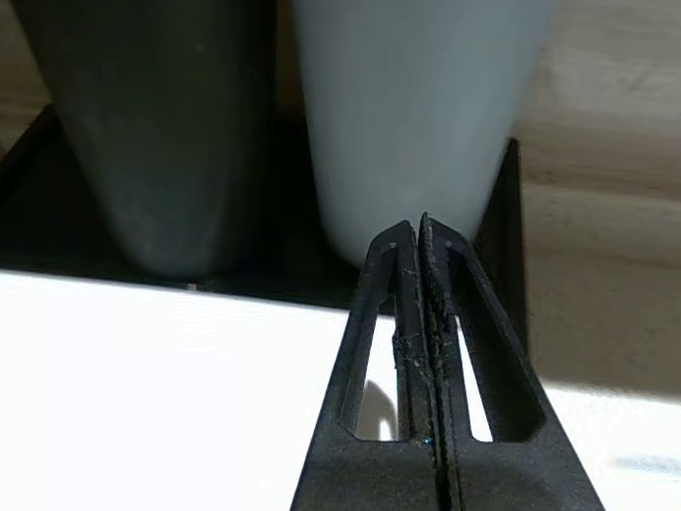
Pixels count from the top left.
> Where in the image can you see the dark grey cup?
<156, 91>
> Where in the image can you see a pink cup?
Pink cup not found.
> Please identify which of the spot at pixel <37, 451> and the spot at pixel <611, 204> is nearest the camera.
spot at pixel <37, 451>
